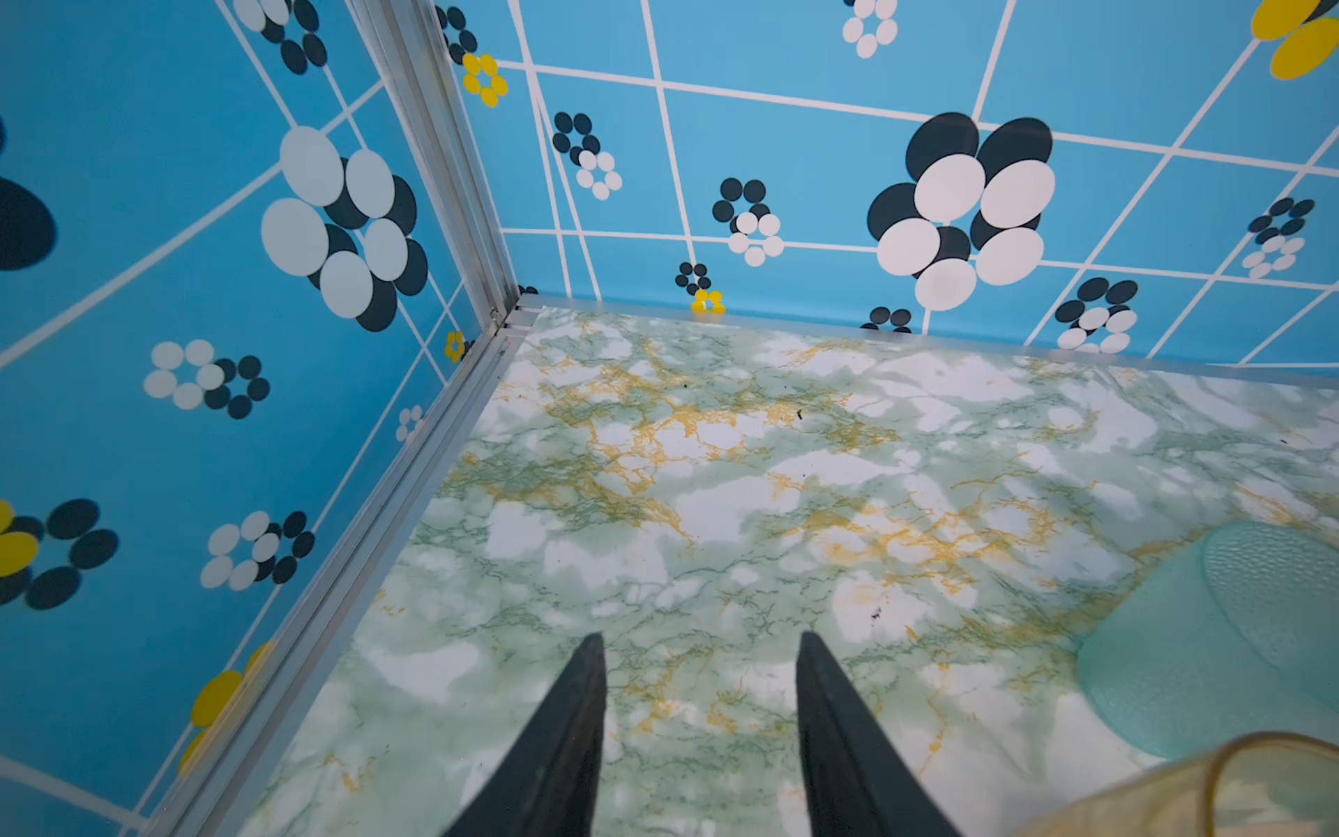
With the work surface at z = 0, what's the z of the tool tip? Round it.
I'd estimate 8 inches.
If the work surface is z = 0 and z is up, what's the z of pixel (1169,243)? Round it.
Its height is 4 inches.
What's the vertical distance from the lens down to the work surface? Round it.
The camera is at 12 inches.
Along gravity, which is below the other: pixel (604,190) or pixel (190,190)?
Pixel (604,190) is lower.
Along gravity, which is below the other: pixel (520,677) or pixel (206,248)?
It's pixel (520,677).
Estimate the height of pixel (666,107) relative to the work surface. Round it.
Its height is 7 inches.
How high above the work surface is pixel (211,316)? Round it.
It's 5 inches up.
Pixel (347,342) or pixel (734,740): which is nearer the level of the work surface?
Pixel (734,740) is lower.
